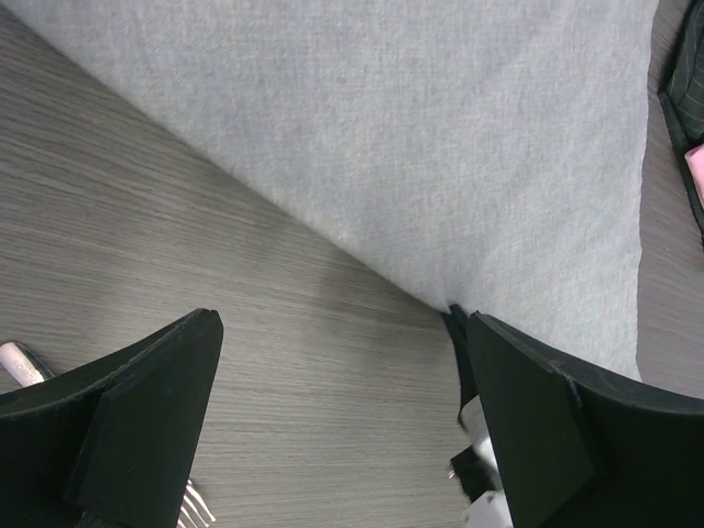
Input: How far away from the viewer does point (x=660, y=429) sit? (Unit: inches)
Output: Around 2.3 in.
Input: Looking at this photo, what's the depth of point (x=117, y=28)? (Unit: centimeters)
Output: Around 20.8 cm.
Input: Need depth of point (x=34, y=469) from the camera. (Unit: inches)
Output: Around 2.4 in.
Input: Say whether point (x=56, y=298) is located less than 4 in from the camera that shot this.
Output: No.
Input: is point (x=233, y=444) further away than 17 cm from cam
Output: Yes.
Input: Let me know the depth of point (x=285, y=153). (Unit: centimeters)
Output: Around 25.9 cm.
